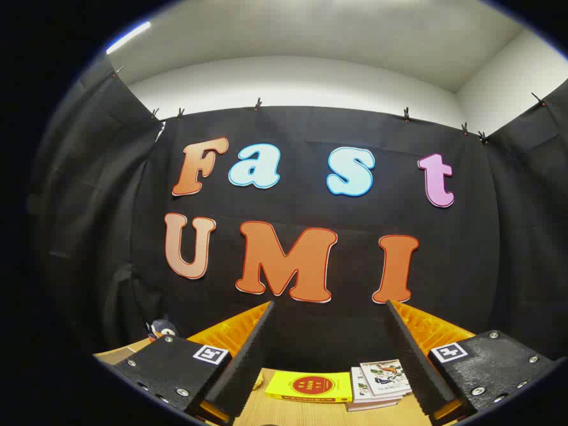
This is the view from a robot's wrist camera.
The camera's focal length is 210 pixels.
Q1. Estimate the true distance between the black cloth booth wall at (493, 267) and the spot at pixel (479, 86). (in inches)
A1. 65.4 inches

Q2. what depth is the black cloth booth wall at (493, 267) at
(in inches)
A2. 20.8 inches

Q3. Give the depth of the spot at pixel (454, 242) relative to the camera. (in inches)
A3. 24.2 inches

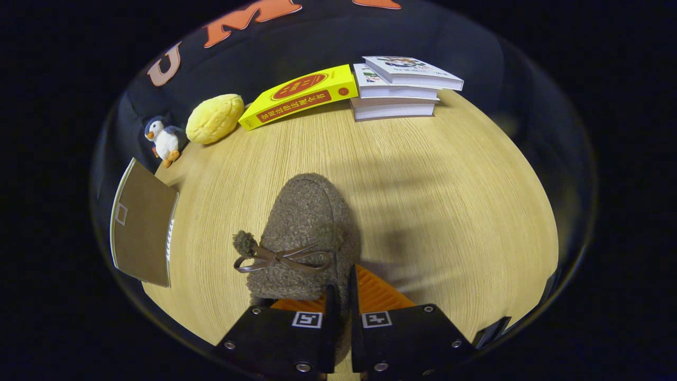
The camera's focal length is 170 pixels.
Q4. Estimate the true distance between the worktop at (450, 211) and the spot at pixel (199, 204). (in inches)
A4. 16.2 inches

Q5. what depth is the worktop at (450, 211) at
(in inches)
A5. 7.0 inches

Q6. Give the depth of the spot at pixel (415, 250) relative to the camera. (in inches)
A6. 6.5 inches

